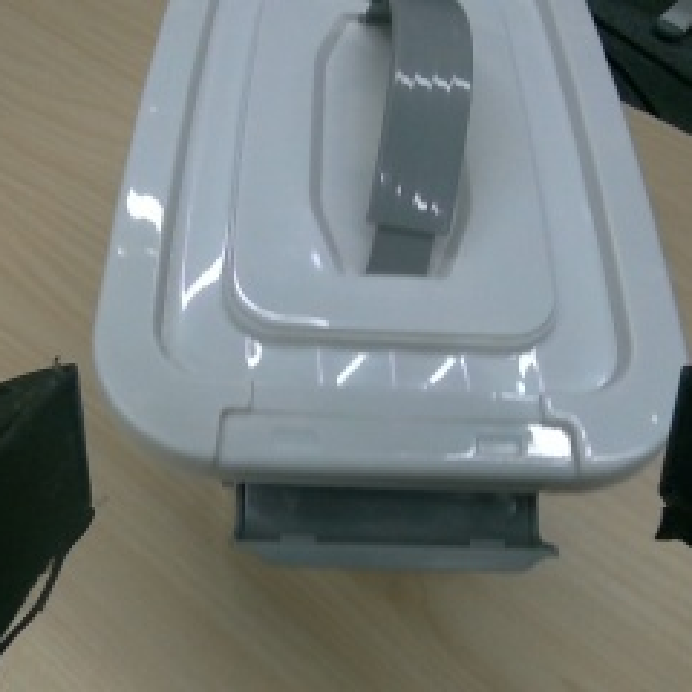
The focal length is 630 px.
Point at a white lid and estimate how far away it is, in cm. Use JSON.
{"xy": [474, 376], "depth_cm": 17.4}
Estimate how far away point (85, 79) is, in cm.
41.4
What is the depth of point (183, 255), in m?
0.187
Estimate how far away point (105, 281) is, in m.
0.178
